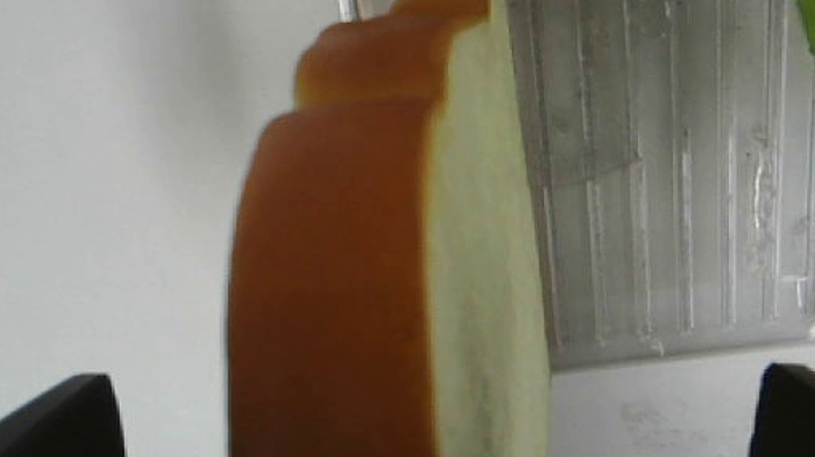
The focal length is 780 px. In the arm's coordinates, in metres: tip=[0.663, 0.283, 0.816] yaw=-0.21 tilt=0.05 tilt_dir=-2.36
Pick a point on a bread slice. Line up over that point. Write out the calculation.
Bread slice: at (388, 365)
Going straight down, the gripper lands at: (440, 208)
Error right in the picture: about -0.004 m
Error up in the picture: about 0.038 m, after correcting for the viewing angle (in raw pixels, the point is below the landing spot)
Picture right, in the arm's axes = (cos(yaw), sin(yaw)) = (cos(-0.21), sin(-0.21)) = (0.978, -0.208)
Picture up, in the arm's axes = (-sin(yaw), cos(yaw)) = (0.208, 0.978)
Move = error right * picture right + error up * picture up = -0.004 * (0.978, -0.208) + 0.038 * (0.208, 0.978) = (0.004, 0.038) m
Goal = tip + move = (0.663, 0.283) + (0.004, 0.038) = (0.667, 0.321) m
Length of the move = sqrt(0.004^2 + 0.038^2) = 0.038 m
Lined up to begin with (within 0.02 m)? 0.038 >= 0.02, so no
